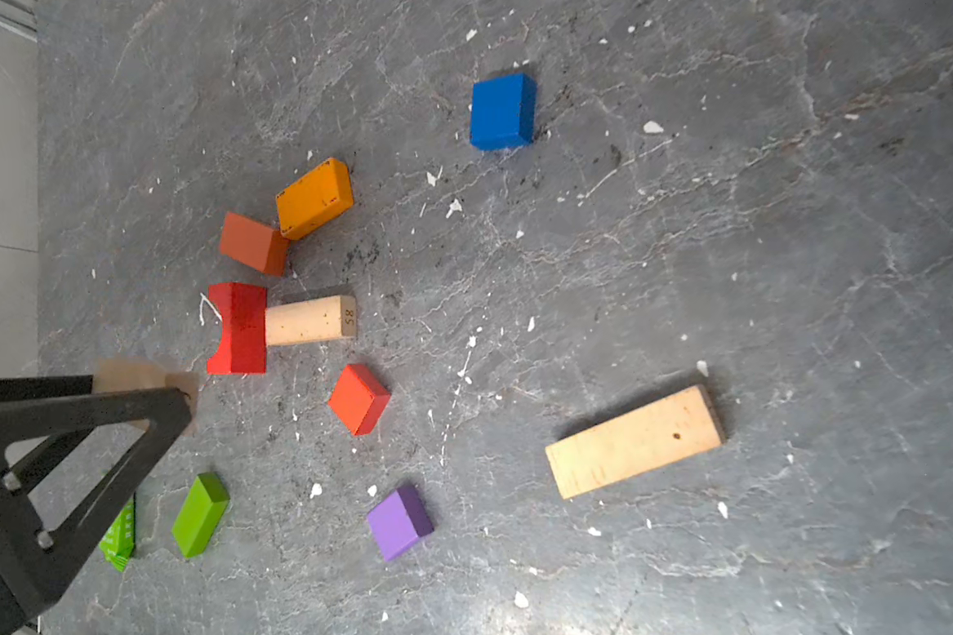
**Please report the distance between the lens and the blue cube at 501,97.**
279 millimeters

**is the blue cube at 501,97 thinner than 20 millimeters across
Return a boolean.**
False

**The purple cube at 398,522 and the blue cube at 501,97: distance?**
221 millimeters

